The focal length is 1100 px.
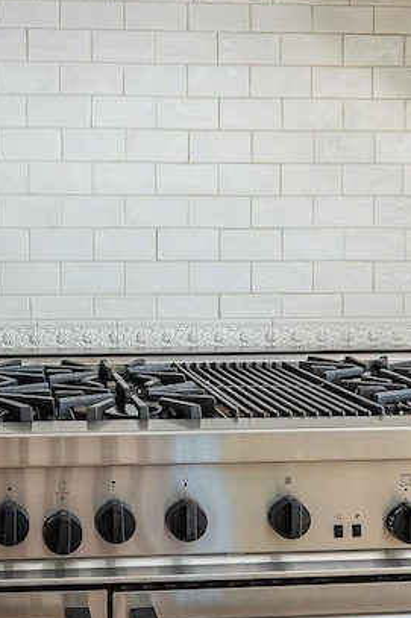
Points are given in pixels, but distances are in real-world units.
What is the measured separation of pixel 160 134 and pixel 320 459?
1066mm

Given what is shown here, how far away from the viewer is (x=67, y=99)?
260 cm

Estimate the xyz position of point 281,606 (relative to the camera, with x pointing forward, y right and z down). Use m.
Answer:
(1.88, 0.13, 0.50)

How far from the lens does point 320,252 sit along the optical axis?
8.88 feet

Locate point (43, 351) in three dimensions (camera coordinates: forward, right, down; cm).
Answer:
(260, -38, 10)

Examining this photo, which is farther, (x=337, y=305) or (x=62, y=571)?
(x=337, y=305)

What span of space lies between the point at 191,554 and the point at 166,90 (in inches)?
47.9

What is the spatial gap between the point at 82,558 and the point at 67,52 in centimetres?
127

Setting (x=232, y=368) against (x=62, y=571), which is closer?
(x=62, y=571)

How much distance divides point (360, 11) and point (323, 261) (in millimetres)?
619

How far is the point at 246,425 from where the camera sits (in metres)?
1.87

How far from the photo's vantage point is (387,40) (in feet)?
8.87

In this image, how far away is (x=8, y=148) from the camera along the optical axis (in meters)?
2.59

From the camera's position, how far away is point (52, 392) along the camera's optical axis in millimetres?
2091

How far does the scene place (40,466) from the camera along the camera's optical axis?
5.94 ft

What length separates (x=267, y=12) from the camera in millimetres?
2654

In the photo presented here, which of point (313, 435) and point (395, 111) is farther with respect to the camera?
point (395, 111)

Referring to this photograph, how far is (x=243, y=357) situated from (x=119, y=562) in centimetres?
86

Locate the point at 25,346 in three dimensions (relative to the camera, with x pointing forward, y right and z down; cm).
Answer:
(261, -43, 9)

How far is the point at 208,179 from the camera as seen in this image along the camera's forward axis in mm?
2660

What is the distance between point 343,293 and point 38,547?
116 centimetres
